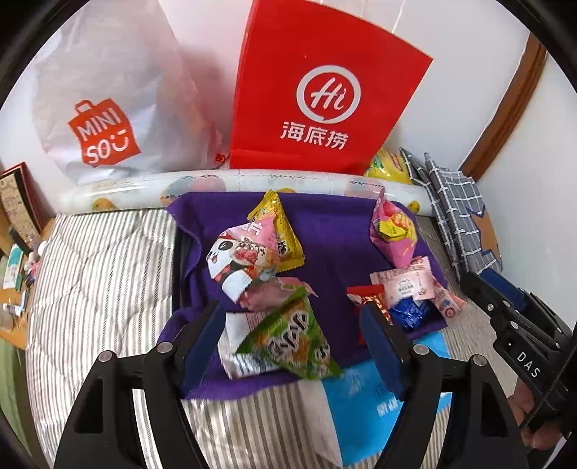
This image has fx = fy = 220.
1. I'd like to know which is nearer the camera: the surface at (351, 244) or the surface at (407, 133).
the surface at (351, 244)
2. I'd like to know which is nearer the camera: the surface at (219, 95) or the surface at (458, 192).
the surface at (219, 95)
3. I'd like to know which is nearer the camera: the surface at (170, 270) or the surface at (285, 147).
the surface at (170, 270)
